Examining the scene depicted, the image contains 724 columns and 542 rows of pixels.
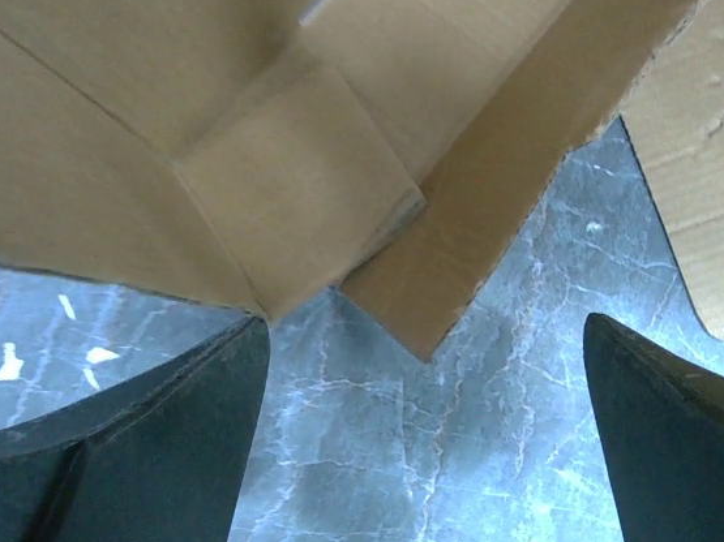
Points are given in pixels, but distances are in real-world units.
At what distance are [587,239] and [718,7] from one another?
0.088m

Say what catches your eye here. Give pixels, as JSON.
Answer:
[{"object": "box", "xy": [300, 177]}]

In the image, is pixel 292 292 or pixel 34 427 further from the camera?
pixel 292 292

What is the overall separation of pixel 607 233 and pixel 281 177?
10.6cm

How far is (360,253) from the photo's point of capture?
16.3cm

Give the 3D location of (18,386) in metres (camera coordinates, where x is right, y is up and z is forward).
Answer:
(-0.098, -0.033, 0.176)

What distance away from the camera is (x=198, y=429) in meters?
0.108

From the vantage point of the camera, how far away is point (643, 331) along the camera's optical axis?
17.6 cm

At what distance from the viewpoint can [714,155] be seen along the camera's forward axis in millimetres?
172

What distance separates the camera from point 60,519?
0.070 metres

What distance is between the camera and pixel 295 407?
17.5 centimetres

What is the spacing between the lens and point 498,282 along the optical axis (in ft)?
0.583

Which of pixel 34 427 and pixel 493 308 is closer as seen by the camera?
pixel 34 427

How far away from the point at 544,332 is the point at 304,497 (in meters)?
0.089

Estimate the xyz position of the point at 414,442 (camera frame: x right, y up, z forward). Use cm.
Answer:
(1.6, -5.3, 17.4)

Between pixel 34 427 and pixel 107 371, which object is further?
pixel 107 371

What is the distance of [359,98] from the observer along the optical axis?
0.179 meters

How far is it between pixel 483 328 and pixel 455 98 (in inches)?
2.95
